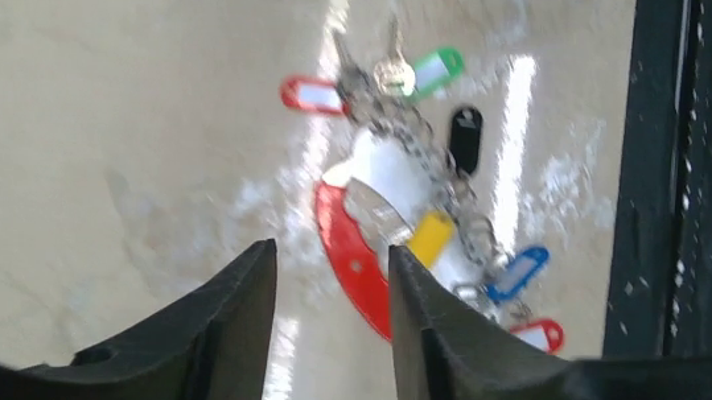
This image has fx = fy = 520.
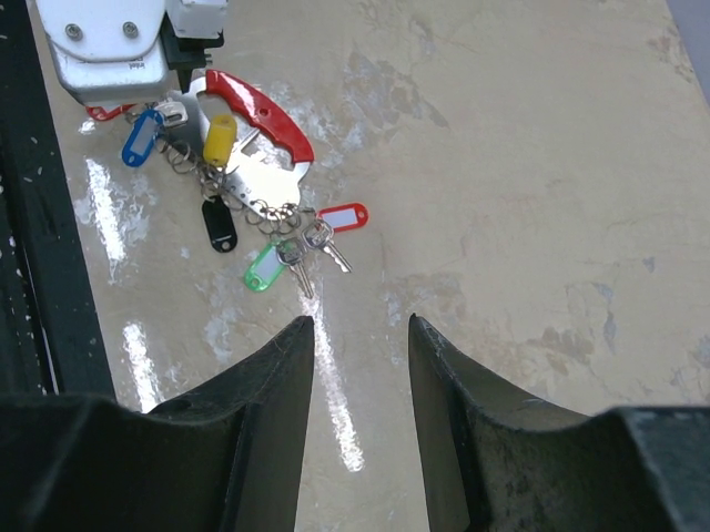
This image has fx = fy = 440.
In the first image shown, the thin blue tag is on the right.
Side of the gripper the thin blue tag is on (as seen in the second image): left
